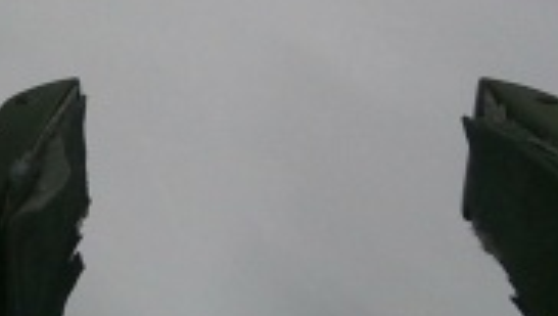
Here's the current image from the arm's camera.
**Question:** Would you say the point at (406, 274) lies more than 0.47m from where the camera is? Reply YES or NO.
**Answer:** NO

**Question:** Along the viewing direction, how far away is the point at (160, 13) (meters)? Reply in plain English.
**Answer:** Depth: 0.260m.

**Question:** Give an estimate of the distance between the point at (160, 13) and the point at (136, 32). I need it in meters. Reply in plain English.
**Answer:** 0.012m

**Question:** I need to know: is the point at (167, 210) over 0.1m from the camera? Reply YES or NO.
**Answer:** YES

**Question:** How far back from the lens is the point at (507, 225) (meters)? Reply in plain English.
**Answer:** I'd estimate 0.096m.

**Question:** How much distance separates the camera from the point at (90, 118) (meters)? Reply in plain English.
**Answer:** Somewhere near 0.247m.

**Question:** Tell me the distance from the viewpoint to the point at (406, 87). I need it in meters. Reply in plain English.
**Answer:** About 0.220m.

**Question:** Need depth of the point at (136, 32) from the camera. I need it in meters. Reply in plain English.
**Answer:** Looks like 0.259m.

